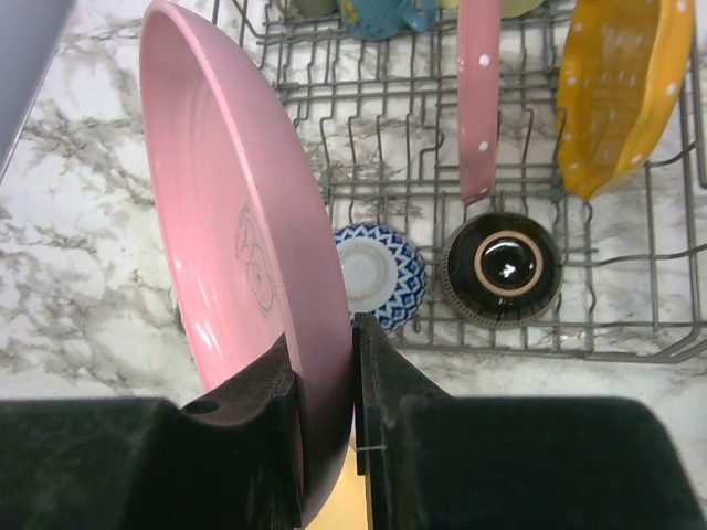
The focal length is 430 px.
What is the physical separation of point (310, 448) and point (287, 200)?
5.7 centimetres

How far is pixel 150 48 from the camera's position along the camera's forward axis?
173mm

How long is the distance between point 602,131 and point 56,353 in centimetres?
62.3

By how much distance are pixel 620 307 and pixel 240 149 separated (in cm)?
41.5

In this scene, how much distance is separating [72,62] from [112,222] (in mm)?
242

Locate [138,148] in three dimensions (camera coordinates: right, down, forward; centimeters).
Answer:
(-27.1, -14.8, 53.3)

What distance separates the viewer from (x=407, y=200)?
1.482 feet

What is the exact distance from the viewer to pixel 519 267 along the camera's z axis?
352 mm

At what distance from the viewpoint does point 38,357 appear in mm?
518

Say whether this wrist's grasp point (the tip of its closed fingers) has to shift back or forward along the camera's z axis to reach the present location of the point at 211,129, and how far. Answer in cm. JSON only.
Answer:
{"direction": "forward", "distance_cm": 4.8}

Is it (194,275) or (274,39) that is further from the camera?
(274,39)

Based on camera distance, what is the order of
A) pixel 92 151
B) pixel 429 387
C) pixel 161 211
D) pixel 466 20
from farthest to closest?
pixel 92 151, pixel 466 20, pixel 161 211, pixel 429 387

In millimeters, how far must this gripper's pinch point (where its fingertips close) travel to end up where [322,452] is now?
52

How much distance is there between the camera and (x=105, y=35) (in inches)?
22.50

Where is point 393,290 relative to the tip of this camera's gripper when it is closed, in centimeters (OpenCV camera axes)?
(3.9, 0.1, 23.8)

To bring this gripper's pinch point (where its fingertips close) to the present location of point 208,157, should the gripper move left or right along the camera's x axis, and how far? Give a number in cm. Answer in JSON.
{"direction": "left", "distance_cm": 6.6}

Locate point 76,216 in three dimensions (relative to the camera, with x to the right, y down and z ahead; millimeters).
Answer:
(-351, -64, 537)

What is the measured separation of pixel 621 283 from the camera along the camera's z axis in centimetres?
40.3

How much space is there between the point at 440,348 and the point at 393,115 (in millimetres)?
254

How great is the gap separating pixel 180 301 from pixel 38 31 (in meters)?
0.60

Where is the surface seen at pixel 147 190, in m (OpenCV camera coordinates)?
(-0.254, -0.094, 0.521)

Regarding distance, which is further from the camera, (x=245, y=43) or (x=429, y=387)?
(x=245, y=43)

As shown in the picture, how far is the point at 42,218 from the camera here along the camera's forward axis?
547 millimetres

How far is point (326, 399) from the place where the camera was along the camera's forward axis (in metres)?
0.10

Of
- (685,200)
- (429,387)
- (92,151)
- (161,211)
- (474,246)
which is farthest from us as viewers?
(92,151)

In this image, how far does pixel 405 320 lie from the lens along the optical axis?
412 mm

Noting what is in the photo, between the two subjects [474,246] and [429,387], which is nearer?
[429,387]
